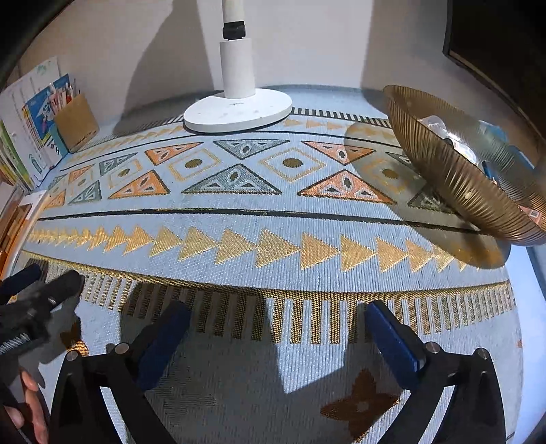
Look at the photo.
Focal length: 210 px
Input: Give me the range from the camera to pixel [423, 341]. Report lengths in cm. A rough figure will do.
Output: about 9cm
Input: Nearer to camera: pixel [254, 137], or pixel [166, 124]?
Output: pixel [254, 137]
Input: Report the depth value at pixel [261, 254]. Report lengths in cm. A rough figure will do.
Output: about 13cm
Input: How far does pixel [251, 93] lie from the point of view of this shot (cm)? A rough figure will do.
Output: about 26cm
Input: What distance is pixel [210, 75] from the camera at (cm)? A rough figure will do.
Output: about 28cm
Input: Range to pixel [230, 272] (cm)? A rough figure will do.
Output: about 13cm
